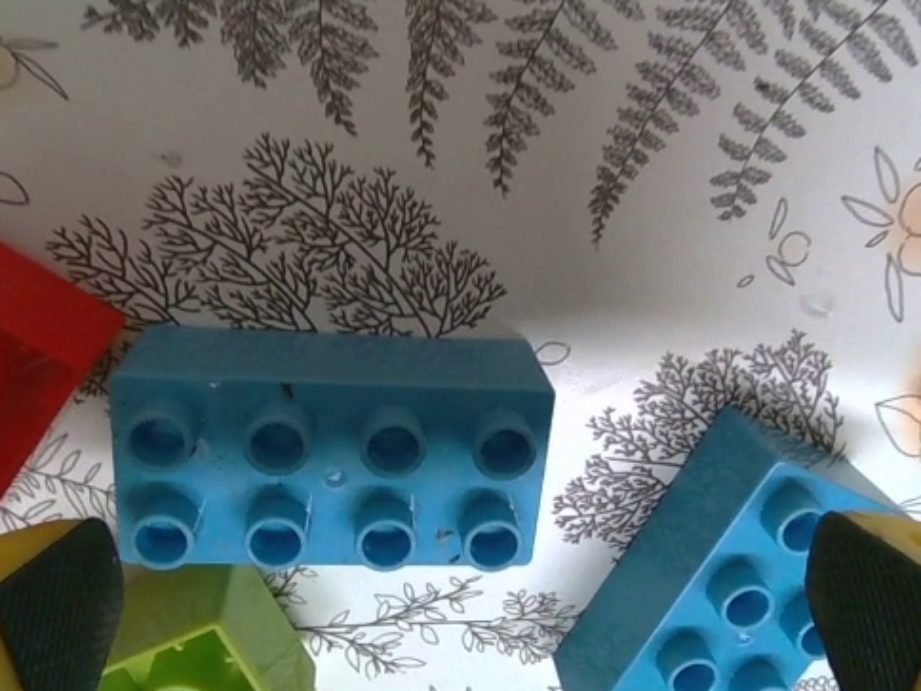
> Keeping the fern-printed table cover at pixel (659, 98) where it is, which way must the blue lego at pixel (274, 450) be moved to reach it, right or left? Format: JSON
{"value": "right"}
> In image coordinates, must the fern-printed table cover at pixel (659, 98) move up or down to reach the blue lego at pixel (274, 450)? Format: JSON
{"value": "down"}
